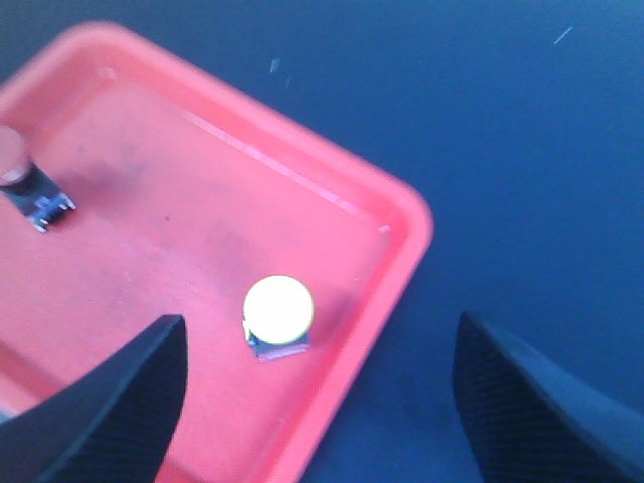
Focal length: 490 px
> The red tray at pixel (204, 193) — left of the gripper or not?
Yes.
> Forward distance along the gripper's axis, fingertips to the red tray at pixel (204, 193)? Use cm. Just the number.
28.0
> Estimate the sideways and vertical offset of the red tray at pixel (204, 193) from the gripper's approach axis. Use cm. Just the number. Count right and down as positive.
-9.0, 4.8
